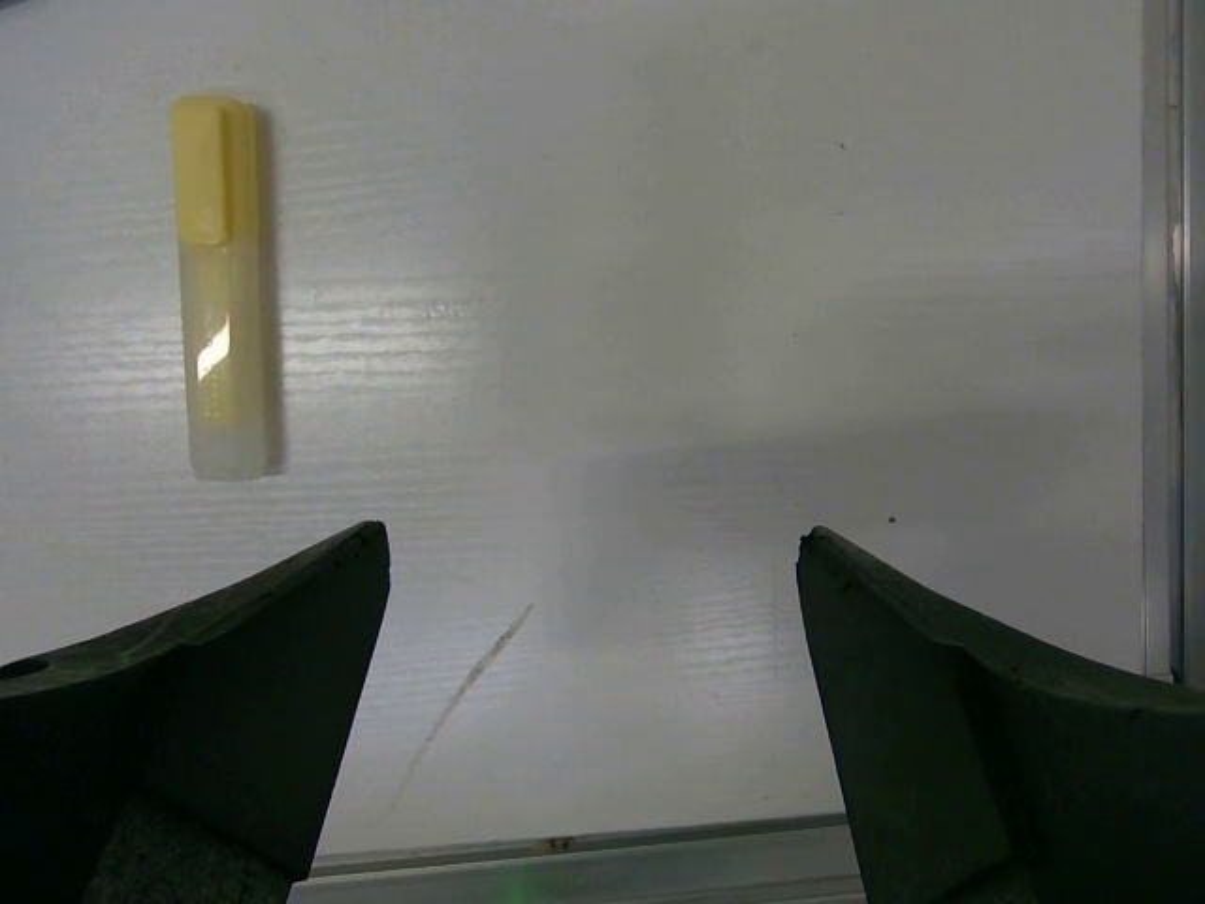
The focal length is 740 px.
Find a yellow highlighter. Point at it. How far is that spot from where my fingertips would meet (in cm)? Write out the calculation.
Where the fingertips would meet: pixel (589, 541), depth: about 14.9 cm
Yellow highlighter: pixel (211, 127), depth: about 21.8 cm
Forward = object depth - fingertip depth = 21.8 - 14.9 = 6.9 cm
Right of the fingertips: about -11.5 cm
Down from the fingertips: about -11.4 cm
Distance = sqrt(forward^2 + right^2 + down^2) = sqrt(6.9^2 + (-11.5)^2 + (-11.4)^2) = 17.6 cm
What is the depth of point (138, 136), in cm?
23.2
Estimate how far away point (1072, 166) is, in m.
0.233
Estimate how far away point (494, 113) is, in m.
0.231
